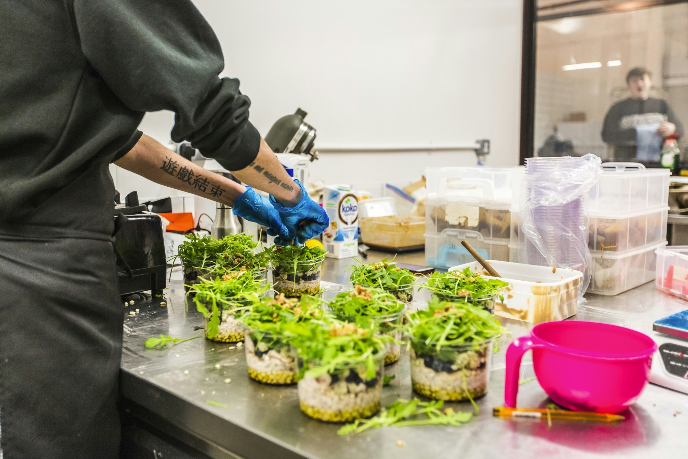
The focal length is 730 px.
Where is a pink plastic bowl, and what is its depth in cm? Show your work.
Location: (584, 364)
Edge pixels: (507, 362), (648, 367)
Size in the image = sqrt((648 - 507)^2 + (367 - 362)^2) = 141 px
True size: about 19.3 cm
Distance from the camera = focal length * true size / size in the image = 730 * 19.3 / 141 = 99.9 cm
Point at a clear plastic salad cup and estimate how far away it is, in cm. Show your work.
Location: (341, 391)
Edge pixels: (298, 396), (382, 386)
Size in the image = sqrt((382 - 298)^2 + (396 - 386)^2) = 85 px
True size: about 11.1 cm
Distance from the camera = focal length * true size / size in the image = 730 * 11.1 / 85 = 95.3 cm
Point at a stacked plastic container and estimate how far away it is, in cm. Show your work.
Location: (626, 226)
Edge pixels: (615, 293), (637, 164)
Size in the image = sqrt((637 - 615)^2 + (293 - 164)^2) = 131 px
True size: about 29.4 cm
Distance from the camera = focal length * true size / size in the image = 730 * 29.4 / 131 = 163.8 cm
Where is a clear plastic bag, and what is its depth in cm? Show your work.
Location: (558, 212)
Edge pixels: (559, 157), (578, 298)
Size in the image = sqrt((578 - 559)^2 + (298 - 157)^2) = 142 px
True size: about 30.3 cm
Distance from the camera = focal length * true size / size in the image = 730 * 30.3 / 142 = 155.8 cm
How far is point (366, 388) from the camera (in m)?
0.96
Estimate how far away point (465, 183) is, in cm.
184.2
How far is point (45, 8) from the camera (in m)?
1.10
